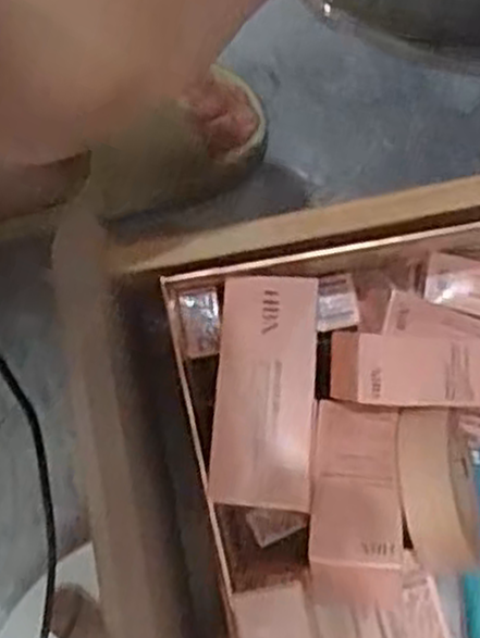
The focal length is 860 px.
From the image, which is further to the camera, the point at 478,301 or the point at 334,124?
the point at 334,124

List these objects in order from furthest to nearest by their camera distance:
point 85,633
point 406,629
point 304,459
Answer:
point 85,633 → point 406,629 → point 304,459

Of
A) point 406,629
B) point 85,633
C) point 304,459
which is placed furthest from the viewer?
point 85,633

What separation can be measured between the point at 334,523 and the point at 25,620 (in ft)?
0.893

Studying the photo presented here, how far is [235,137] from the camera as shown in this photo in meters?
0.617

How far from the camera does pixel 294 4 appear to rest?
2.038ft

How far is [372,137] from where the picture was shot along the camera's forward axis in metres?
0.650

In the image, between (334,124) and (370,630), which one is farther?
(334,124)

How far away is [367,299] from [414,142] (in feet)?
0.647

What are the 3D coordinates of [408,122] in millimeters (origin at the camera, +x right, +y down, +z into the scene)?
(125, -147, 637)

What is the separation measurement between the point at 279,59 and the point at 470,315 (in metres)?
0.264

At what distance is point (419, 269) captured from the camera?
498 millimetres

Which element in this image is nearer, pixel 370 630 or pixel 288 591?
pixel 288 591

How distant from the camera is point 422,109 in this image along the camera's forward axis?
63.1 cm

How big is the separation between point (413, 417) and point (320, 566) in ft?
0.278

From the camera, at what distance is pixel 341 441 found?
0.445 metres

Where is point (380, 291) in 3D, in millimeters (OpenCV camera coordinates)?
(79, -17, 497)

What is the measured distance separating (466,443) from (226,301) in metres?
0.150

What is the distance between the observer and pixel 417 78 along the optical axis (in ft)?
2.067

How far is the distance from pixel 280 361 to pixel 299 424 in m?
0.029

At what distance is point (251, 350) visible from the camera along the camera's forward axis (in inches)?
16.29

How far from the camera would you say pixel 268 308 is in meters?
0.414

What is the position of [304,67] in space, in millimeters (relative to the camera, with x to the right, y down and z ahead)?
(49, -188, 632)
